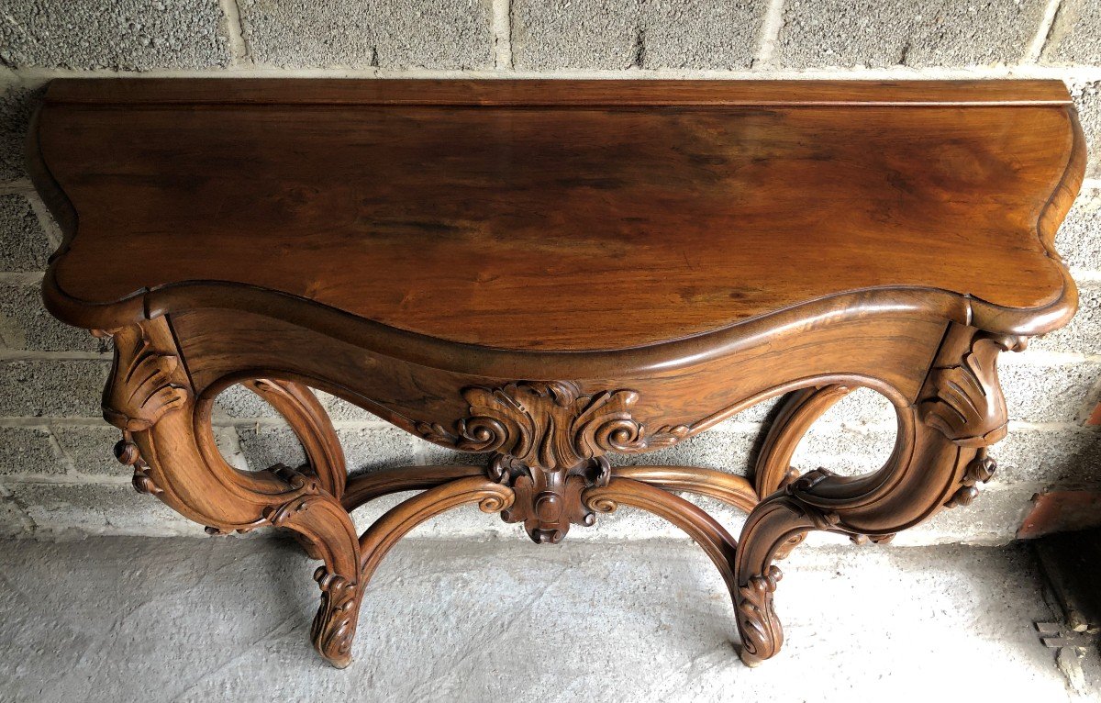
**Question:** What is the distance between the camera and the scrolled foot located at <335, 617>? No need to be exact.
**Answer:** 7 ft

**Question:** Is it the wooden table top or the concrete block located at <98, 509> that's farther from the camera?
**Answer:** The concrete block

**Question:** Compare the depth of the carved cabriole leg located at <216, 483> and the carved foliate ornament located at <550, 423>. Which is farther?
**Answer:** The carved cabriole leg

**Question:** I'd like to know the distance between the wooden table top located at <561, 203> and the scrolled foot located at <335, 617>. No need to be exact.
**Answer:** 3 ft

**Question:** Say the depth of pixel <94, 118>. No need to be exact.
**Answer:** 6 ft

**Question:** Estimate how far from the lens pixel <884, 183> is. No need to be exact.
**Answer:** 5 ft

